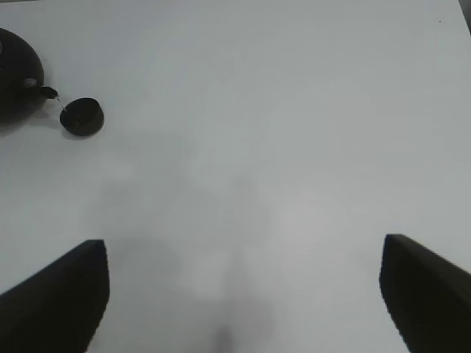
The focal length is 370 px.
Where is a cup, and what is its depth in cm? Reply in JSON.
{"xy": [82, 116], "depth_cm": 42.4}
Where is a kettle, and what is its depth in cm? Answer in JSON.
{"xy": [18, 73], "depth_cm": 41.1}
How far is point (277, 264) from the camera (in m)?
0.34
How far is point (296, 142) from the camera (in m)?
0.41
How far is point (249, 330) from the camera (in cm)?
31.1
